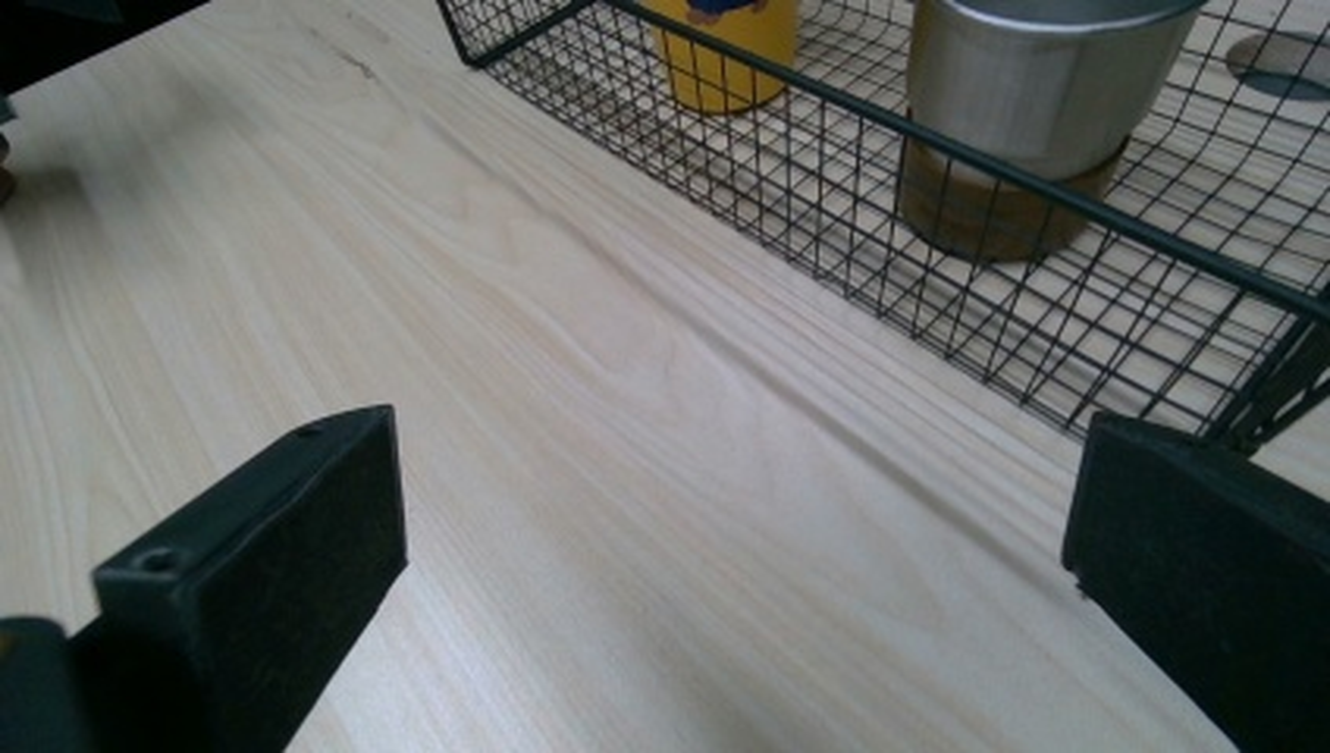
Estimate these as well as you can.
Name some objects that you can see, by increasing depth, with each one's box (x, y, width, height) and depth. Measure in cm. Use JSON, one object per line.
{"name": "silver metal cup", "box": [907, 0, 298, 179], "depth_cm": 17.7}
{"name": "black wire basket", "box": [442, 0, 888, 452], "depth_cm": 21.8}

